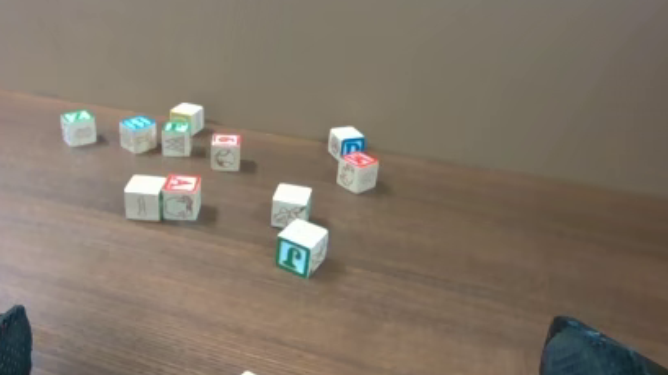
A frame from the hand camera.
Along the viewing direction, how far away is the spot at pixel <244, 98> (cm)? 64.0 cm
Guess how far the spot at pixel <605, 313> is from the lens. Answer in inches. 16.6 in
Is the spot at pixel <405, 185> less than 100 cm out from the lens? yes
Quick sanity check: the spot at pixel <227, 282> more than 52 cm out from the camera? no
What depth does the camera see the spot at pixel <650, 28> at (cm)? 53.2 cm
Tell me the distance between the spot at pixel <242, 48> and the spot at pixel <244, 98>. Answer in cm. 6.3 cm
